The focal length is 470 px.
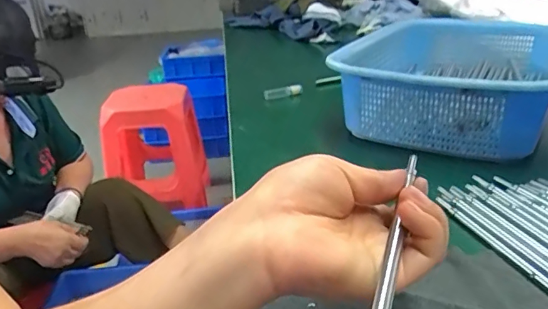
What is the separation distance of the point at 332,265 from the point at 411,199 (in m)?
0.052

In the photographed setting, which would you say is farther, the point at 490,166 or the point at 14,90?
the point at 14,90

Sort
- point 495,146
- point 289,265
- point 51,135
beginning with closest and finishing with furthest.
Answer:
point 289,265, point 495,146, point 51,135

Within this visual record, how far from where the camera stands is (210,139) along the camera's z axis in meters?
1.844

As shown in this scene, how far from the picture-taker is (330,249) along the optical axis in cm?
21.1

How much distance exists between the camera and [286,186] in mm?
222

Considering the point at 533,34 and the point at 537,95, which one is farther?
the point at 533,34

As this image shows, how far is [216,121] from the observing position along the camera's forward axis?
1826 millimetres

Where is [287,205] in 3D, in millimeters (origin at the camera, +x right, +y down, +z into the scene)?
(6, 23, 216)

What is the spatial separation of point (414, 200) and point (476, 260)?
13.2cm

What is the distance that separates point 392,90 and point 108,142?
1162 mm

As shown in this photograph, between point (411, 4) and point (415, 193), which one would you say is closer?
point (415, 193)

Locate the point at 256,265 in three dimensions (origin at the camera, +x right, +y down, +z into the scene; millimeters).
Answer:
(-8, 48, 203)

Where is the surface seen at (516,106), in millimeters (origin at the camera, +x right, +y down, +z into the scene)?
(214, -42, 415)

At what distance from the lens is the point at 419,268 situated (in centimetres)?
22.5

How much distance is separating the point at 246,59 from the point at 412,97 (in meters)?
0.579

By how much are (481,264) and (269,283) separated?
18.9cm

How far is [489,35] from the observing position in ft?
2.184

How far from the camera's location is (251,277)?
0.204m

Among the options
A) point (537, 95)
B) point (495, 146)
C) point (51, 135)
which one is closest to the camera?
point (537, 95)

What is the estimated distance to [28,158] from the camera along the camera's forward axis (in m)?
1.000

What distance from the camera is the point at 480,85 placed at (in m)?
0.413

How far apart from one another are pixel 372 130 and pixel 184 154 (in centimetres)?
103.1
